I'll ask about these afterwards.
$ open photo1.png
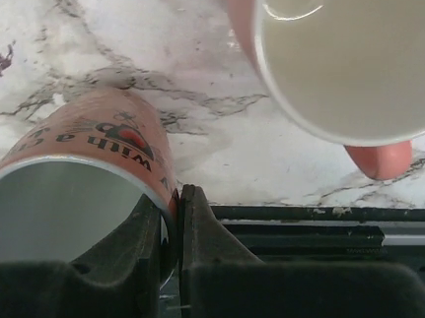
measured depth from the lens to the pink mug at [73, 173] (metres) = 0.170
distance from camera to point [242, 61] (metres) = 0.211
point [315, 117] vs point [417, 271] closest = point [315, 117]
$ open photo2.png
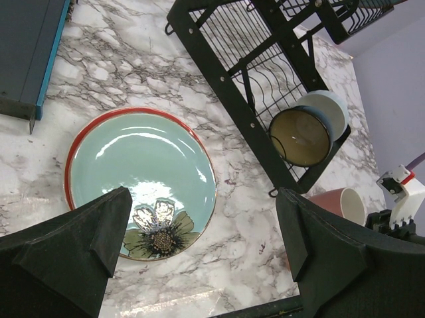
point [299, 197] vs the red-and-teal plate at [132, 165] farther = red-and-teal plate at [132, 165]
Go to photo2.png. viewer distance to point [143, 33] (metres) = 0.450
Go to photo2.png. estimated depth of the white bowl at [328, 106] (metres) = 0.519
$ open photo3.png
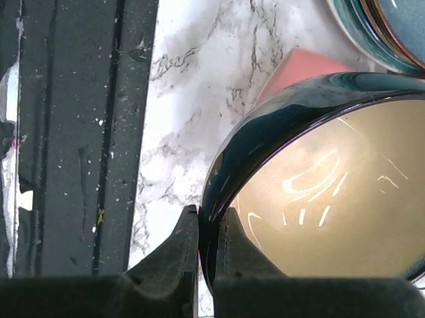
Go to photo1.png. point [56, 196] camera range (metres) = 0.159
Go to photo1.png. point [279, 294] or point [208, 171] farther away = point [208, 171]
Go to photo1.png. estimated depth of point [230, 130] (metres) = 0.234
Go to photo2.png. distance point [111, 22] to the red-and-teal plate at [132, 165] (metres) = 0.251
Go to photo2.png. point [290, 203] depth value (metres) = 0.129
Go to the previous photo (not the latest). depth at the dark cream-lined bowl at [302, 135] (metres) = 0.523
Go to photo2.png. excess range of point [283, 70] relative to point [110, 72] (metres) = 0.260
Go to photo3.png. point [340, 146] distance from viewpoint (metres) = 0.157
